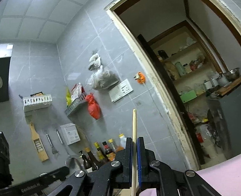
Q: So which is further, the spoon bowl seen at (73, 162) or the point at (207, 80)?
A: The point at (207, 80)
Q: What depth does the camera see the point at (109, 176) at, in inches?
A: 2.5 in
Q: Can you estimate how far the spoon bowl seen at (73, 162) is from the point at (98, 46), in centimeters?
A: 93.5 cm
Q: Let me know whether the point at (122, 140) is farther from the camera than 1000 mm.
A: No
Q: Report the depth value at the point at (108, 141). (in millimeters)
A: 854 mm
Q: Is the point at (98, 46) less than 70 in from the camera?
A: Yes
